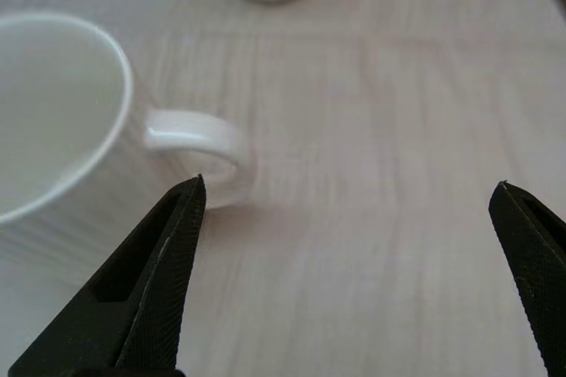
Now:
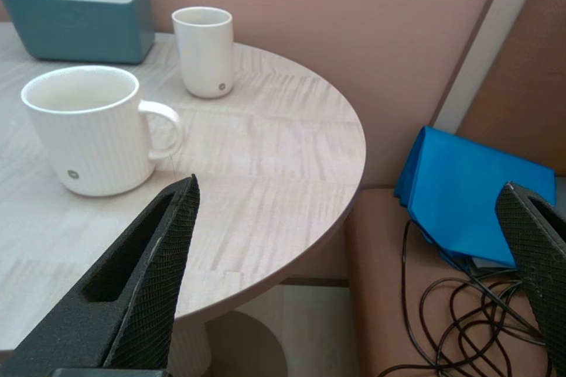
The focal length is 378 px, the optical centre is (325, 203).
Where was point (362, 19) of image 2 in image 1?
out of view
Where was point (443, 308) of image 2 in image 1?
out of view
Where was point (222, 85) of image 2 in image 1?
out of view
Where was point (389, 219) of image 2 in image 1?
hidden
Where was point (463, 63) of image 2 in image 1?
out of view
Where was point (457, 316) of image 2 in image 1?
out of view
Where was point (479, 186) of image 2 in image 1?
out of view
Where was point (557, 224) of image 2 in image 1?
on the gripper
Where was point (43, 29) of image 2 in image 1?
out of view
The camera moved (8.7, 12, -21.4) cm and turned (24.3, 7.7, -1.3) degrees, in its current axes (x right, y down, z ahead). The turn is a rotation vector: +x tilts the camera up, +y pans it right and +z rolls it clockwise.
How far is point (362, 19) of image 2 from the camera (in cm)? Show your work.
Same point in image 1: out of view, so can't triangulate
Depth by eye: about 67.3 cm
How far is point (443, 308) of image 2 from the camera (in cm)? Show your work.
Same point in image 1: out of view, so can't triangulate
Depth by eye: about 63.4 cm
